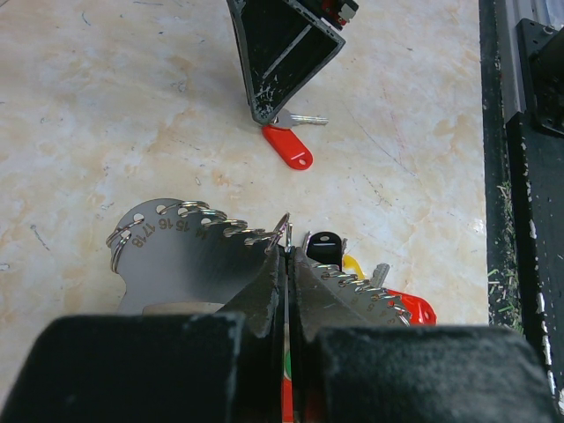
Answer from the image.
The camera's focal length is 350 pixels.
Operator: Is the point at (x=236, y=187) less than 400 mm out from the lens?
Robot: Yes.
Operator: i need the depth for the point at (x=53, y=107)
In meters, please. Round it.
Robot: Depth: 0.23 m.
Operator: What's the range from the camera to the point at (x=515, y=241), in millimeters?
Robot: I'd estimate 295 mm.
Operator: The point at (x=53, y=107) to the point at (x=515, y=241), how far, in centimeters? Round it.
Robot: About 37 cm.
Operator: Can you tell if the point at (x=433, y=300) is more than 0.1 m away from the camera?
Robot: Yes.
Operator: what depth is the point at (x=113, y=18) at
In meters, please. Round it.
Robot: Roughly 0.28 m.
